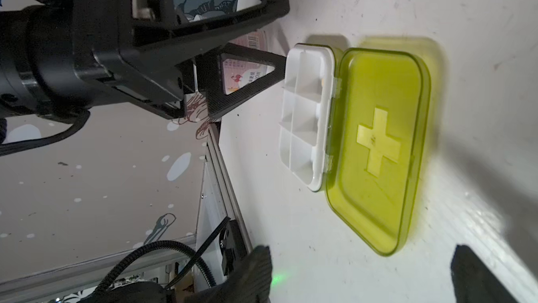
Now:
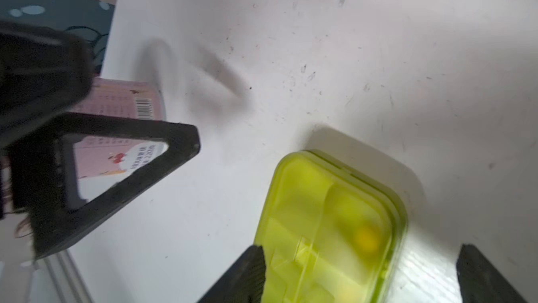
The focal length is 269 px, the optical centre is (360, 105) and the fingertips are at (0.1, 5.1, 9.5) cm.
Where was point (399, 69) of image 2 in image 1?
out of view
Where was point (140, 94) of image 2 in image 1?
[251, 33]
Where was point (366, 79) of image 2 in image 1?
out of view
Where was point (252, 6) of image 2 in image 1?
out of view
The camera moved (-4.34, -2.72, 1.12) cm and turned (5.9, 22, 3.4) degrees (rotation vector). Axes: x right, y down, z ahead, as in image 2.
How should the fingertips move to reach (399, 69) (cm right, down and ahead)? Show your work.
In image 1: out of view, so can't triangulate
Depth ≈ 12.8 cm
Right of the camera = (x - centre x) · depth / focal length = (399 - 360) · 12.8 / 269 = 1.9 cm
Down from the camera = (y - centre y) · depth / focal length = (69 - 105) · 12.8 / 269 = -1.7 cm
From the fingertips = (right, down, depth) - fingertips = (1.9, -1.7, 12.8) - (0.1, 5.1, 9.5) = (1.8, -6.8, 3.3) cm
Between the fingers? no
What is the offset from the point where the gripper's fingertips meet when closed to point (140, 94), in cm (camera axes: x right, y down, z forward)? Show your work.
In image 1: (251, 33)
Lens distortion: small
With the camera's turn undone = (251, 33) rotated by (-5.9, -22, -3.4) degrees = (100, 58)
Disparity in x = 100 - 140 = -40 px
Pixels from centre = 100 - 360 = -260 px
Depth = (focal length · move right - pixels from centre · move ahead) / disparity = (269 · (-4.34) - (-260) · 1.12) / (-40) = (-1167.46 - (-291.2)) / (-40) = -876.26 / (-40) = 21.9 cm
Right of the camera = (x - centre x) · depth / focal length = (140 - 360) · 21.9 / 269 = -17.9 cm
Down from the camera = (y - centre y) · depth / focal length = (94 - 105) · 21.9 / 269 = -0.9 cm
From the fingertips = (right, down, depth) - fingertips = (-17.9, -0.9, 21.9) - (0.1, 5.1, 9.5) = (-18.0, -6.0, 12.4) cm
Between the fingers? no
